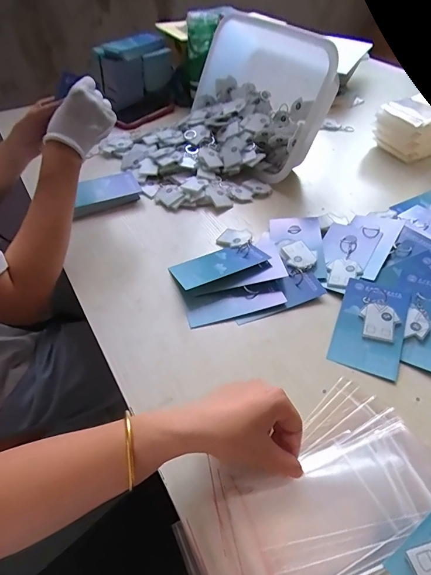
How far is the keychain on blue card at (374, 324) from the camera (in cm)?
47.0
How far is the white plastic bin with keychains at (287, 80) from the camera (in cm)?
77.6
